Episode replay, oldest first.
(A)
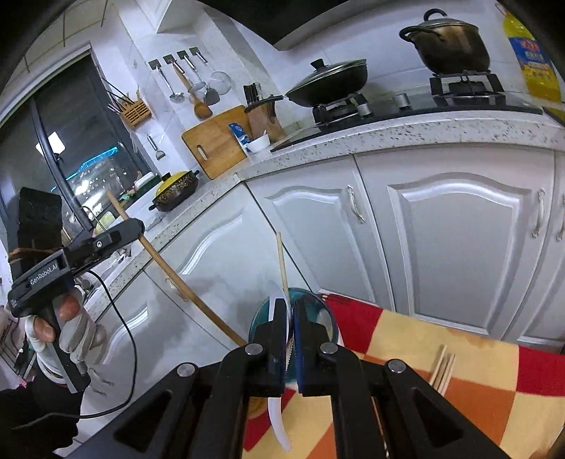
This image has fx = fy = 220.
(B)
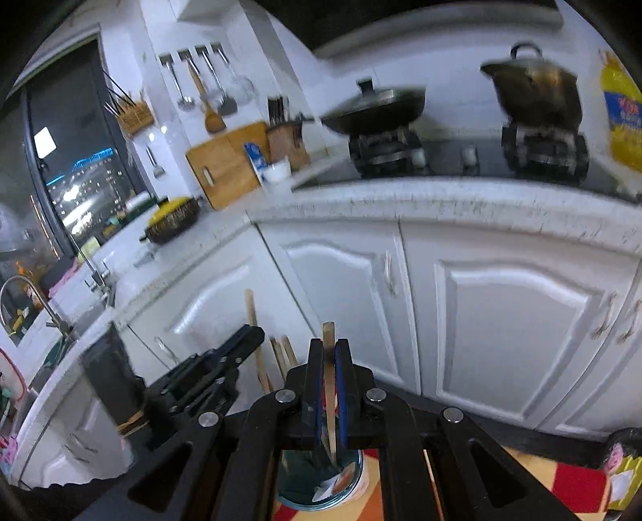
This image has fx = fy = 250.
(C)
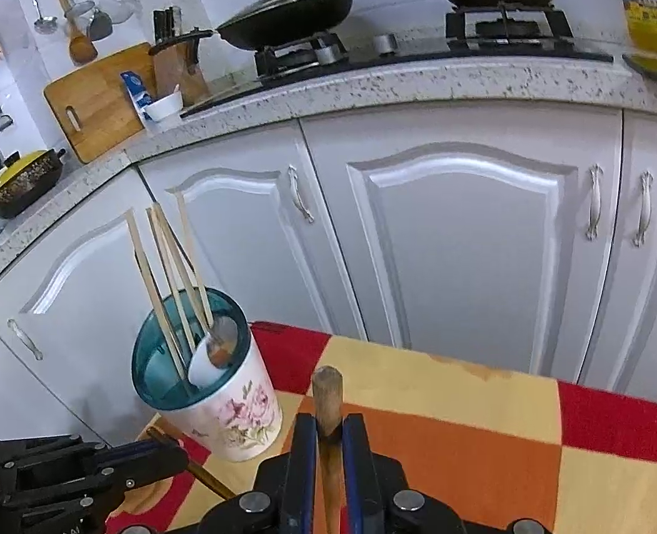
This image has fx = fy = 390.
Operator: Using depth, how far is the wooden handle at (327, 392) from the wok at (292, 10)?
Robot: about 30 inches
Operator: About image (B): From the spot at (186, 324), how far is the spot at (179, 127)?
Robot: about 30 inches
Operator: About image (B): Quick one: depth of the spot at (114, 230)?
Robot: about 31 inches
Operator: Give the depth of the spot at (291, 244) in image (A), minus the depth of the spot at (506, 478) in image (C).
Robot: 24 inches
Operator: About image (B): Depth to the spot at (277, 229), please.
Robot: about 26 inches
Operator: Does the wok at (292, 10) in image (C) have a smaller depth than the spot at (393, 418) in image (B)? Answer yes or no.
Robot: no
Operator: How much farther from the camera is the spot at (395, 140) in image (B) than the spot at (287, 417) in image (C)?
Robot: 8 inches
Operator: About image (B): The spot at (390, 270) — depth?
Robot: about 19 inches
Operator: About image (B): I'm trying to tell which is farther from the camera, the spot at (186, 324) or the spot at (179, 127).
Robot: the spot at (179, 127)
